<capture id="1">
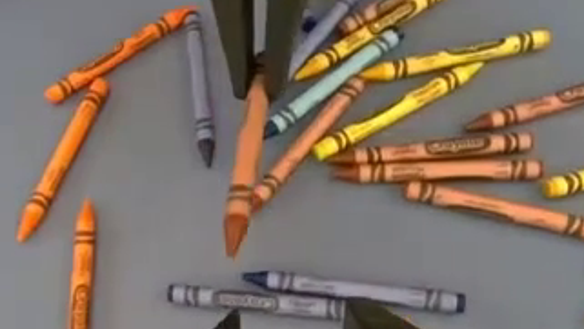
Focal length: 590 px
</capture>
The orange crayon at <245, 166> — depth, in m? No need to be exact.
The camera is 0.20m from the orange crayon at <245, 166>.
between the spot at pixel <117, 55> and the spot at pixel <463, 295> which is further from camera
The spot at pixel <117, 55> is farther.
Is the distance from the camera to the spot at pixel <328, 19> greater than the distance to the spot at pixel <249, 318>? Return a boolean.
True
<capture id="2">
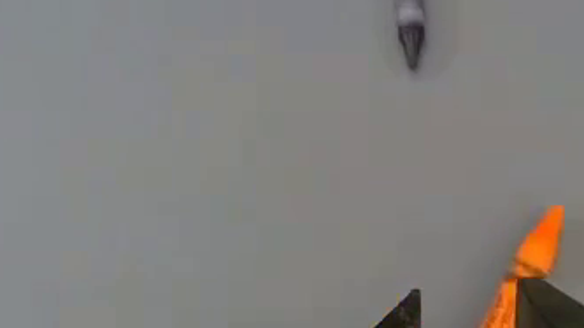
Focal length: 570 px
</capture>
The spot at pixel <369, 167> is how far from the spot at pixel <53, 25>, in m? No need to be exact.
It comes to 0.12m.
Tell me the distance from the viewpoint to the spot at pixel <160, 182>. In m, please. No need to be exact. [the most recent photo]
Approximately 0.17m.
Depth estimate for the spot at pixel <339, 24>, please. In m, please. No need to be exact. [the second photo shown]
0.18m, roughly.
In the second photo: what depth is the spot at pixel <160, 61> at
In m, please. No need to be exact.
0.19m or so.
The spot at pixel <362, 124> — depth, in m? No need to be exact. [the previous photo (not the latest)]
Depth: 0.28m.
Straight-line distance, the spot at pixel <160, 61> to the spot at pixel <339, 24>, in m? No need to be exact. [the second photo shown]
Roughly 0.06m.
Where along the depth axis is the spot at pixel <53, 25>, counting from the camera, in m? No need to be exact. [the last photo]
Depth: 0.21m.
